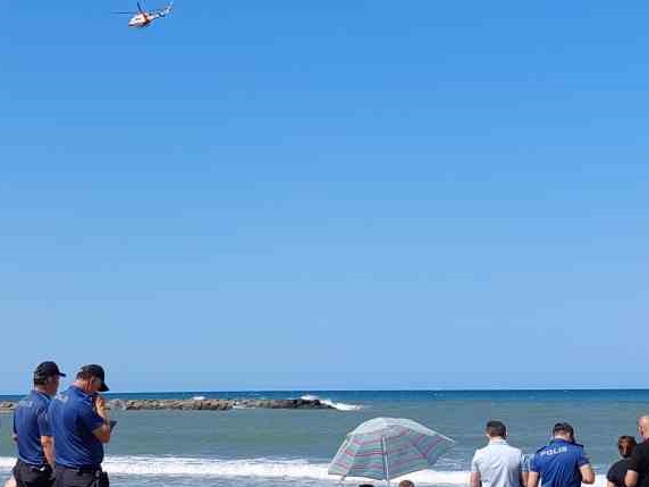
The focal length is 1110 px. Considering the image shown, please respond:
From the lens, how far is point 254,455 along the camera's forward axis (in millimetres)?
41445

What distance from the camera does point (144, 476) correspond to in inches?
1299

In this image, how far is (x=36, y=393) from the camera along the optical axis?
29.5 ft

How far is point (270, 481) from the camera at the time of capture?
3088 cm

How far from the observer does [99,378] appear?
869 centimetres

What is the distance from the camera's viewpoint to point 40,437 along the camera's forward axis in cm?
907

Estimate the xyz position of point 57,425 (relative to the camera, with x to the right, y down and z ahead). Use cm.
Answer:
(-211, 143, 854)

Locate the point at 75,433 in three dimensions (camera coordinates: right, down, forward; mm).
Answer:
(-1946, 1477, 8475)

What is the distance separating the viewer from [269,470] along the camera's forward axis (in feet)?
114

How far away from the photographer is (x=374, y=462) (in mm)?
13029

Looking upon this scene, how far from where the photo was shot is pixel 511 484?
36.9 ft

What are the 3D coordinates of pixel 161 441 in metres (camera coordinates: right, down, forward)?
(-8.15, 9.81, 54.51)
